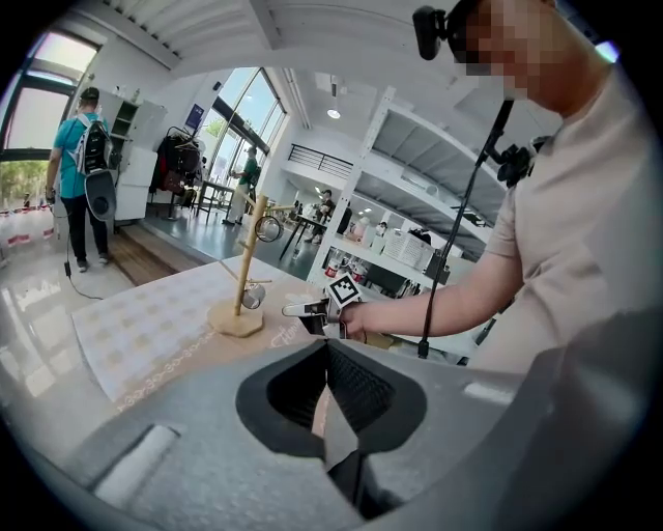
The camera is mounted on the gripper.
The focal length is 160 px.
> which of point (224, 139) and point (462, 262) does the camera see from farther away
Point (224, 139).
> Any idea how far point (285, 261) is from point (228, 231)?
~1.45 m.
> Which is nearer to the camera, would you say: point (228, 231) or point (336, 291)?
Point (336, 291).
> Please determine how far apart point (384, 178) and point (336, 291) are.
~0.66 m.
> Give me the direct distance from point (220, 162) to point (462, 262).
~5.61 m.
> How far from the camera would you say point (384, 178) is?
~0.71 m.
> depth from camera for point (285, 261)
~2.56 m.
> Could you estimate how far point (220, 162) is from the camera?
~3.45 m.
